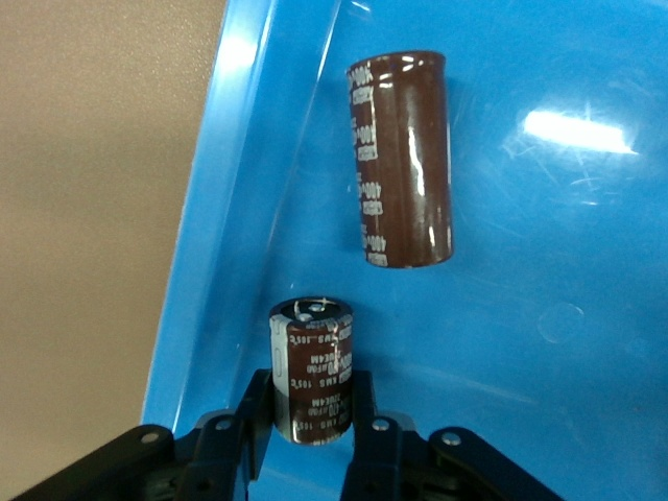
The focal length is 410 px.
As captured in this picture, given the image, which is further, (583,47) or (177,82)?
(177,82)

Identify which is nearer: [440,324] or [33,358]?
[440,324]

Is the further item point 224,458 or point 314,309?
point 314,309

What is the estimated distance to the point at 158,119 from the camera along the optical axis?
0.501 ft

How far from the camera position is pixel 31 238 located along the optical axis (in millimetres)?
172

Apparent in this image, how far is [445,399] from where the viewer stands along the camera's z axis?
162 mm

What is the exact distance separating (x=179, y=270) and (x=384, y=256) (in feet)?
0.218

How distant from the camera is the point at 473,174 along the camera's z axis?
0.140 meters

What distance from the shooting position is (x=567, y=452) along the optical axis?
0.526 ft

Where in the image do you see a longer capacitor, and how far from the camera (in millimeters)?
[406,156], 114 millimeters

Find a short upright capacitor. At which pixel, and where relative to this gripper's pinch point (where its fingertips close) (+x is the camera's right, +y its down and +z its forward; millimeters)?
(312,359), offset (2, -28, -31)

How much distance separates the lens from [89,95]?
0.154 meters

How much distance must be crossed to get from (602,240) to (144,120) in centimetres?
17.3

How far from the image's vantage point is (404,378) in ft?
0.531

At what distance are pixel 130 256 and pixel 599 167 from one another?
180mm

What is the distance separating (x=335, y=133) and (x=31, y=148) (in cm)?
12.5

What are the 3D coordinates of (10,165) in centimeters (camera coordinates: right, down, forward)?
(-13.4, -3.7, 16.5)

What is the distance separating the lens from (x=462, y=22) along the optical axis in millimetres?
130

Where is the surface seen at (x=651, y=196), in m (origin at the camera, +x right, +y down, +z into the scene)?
(0.106, -0.020, 0.135)
